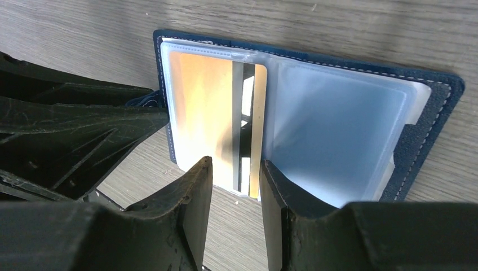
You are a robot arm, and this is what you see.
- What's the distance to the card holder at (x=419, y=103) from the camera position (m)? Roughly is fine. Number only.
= 0.10
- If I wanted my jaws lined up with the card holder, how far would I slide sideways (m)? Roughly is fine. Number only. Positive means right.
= +0.07
